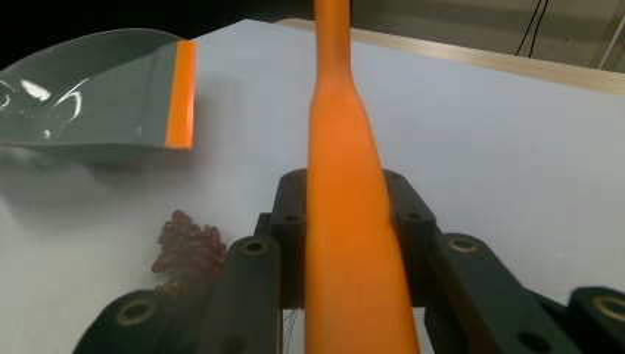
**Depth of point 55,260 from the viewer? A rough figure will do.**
20 cm or so.

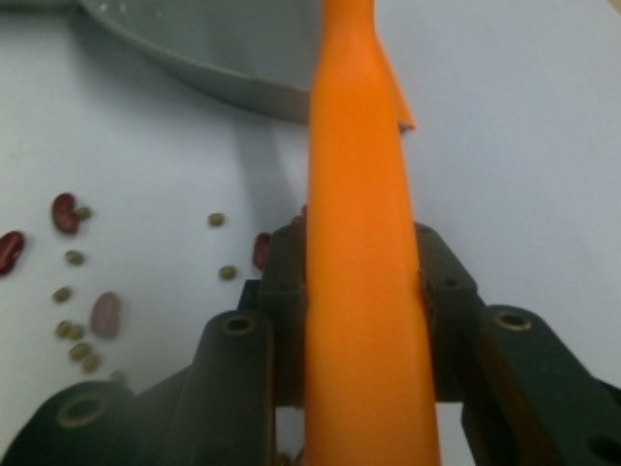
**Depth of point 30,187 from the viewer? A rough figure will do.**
16 cm or so.

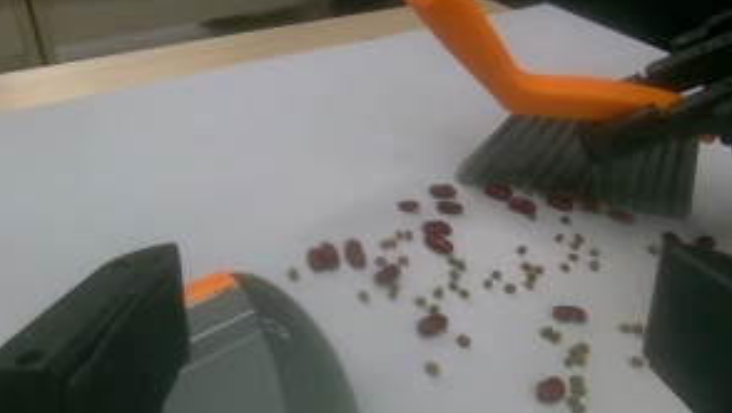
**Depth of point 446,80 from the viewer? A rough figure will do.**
45 cm or so.

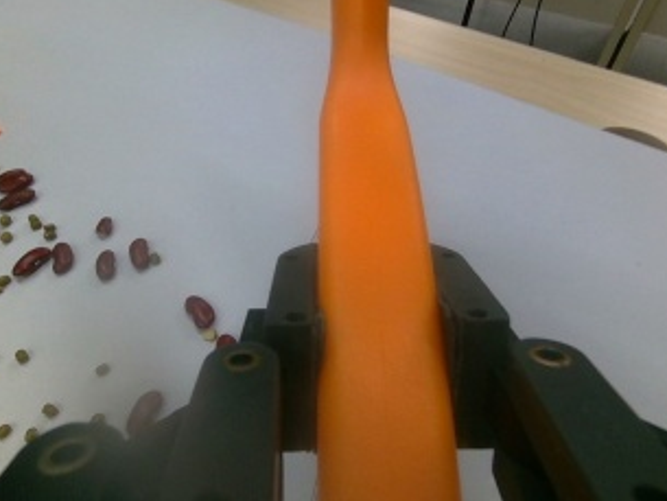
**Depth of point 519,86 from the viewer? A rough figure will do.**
32 cm or so.

